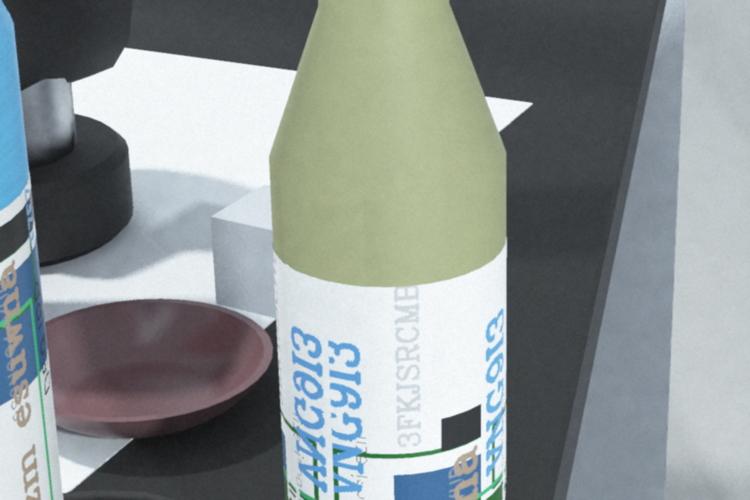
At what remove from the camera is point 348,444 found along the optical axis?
489 mm

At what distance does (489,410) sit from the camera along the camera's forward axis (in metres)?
0.497

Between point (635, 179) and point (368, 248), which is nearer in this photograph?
point (368, 248)

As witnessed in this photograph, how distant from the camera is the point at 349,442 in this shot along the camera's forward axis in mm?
488

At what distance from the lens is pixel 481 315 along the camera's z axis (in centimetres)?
48.3

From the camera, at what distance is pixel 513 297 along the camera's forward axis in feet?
2.397

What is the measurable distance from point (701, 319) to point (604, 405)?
1.065 metres

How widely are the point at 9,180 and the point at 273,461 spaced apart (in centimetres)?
21.7

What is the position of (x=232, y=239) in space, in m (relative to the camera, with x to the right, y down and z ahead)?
(-0.053, -0.004, 0.714)

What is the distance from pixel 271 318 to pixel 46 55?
0.138 metres

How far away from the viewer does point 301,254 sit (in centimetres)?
47.5

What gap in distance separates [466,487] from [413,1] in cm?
12.8

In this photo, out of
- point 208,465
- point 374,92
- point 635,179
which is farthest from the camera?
point 635,179

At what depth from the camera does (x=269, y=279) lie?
2.335ft

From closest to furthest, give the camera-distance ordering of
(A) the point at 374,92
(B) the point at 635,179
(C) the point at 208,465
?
(A) the point at 374,92
(C) the point at 208,465
(B) the point at 635,179

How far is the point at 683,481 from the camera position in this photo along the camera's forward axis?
2010 mm

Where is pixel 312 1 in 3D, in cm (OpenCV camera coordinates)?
(-3.5, -14.1, 109.5)

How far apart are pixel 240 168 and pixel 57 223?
0.404ft

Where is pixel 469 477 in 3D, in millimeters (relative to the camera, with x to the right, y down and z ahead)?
(24, 59, 498)

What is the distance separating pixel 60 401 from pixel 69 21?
170 millimetres

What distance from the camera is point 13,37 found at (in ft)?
1.411

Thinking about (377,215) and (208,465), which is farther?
(208,465)
